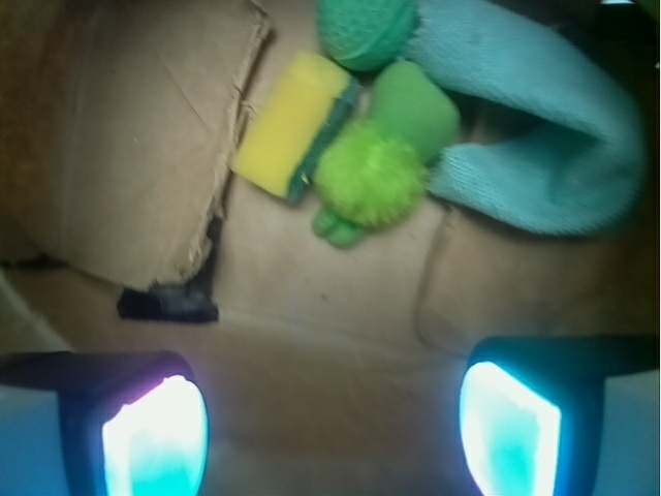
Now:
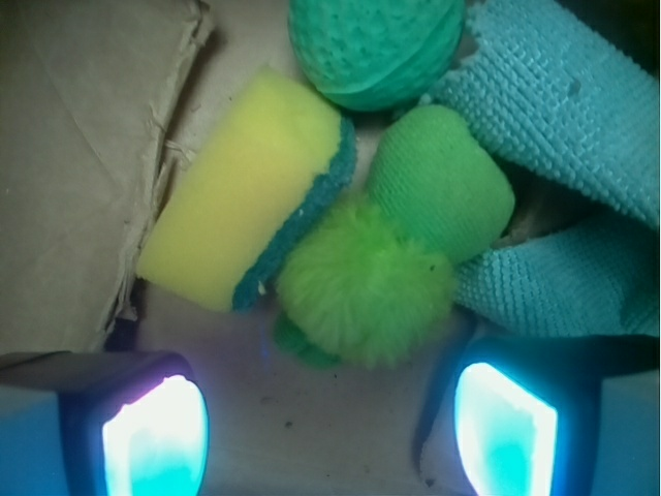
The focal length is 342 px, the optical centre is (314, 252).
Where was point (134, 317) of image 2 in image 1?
[222, 217]
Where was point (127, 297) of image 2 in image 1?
[220, 198]
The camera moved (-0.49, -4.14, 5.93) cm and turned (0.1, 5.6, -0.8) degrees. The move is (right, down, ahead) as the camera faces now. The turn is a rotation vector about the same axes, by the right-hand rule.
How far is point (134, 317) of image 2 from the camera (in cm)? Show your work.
Same point in image 1: (222, 217)
Lens distortion: small
Corrected for the turn = (222, 217) rotated by (-0.1, -5.6, 0.8) degrees = (186, 215)
Disparity in y = 215 - 317 = -102 px
Pixels from centre = 215 - 252 = -37 px
Depth = (focal length * move down - pixels from centre * move ahead) / disparity = (342 * (-4.14) - (-37) * 5.93) / (-102) = (-1415.88 - (-219.41)) / (-102) = -1196.47 / (-102) = 11.7 cm
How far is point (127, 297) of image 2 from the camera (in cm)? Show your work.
Same point in image 1: (220, 198)
Lens distortion: small
Corrected for the turn = (220, 198) rotated by (-0.1, -5.6, 0.8) degrees = (184, 195)
Disparity in y = 195 - 297 = -102 px
Pixels from centre = 195 - 252 = -57 px
Depth = (focal length * move down - pixels from centre * move ahead) / disparity = (342 * (-4.14) - (-57) * 5.93) / (-102) = (-1415.88 - (-338.01)) / (-102) = -1077.87 / (-102) = 10.6 cm
